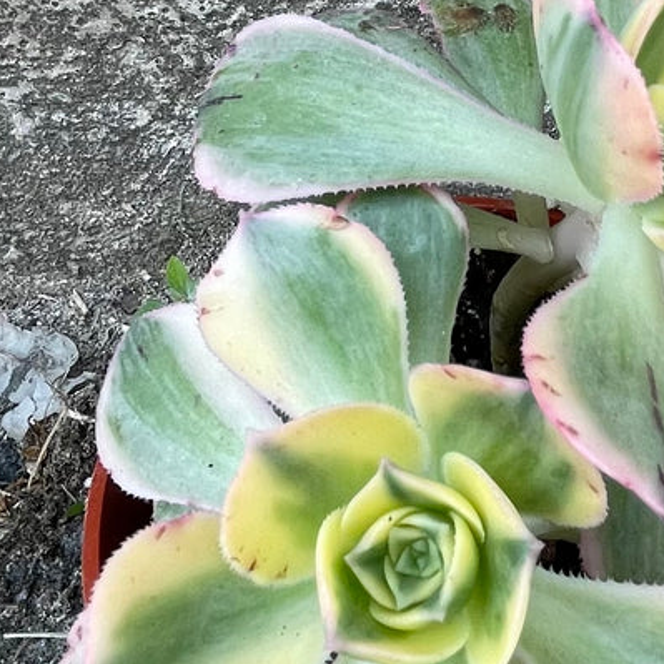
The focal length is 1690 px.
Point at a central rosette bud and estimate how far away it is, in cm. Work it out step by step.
Position in the image: (426, 569)
Edges: (317, 576), (533, 561)
Size in pixels = √((533 − 317)² + (576 − 561)²) = 217 px
Physical size ≈ 3.7 cm
Distance from the camera = focal length × physical size ÷ size in pixels = 1690 × 3.7 ÷ 217 = 28.8 cm
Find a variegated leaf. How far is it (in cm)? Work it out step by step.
Position in the image: (355, 122)
Edges: (205, 99), (568, 162)
Size in pixels = √((568 − 205)² + (162 − 99)²) = 368 px
Physical size ≈ 7.3 cm
Distance from the camera = focal length × physical size ÷ size in pixels = 1690 × 7.3 ÷ 368 = 33.5 cm
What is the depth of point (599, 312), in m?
0.303
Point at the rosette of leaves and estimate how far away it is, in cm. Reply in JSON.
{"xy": [406, 658], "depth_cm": 28.4}
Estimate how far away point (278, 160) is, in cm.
32.3
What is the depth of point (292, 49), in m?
0.337
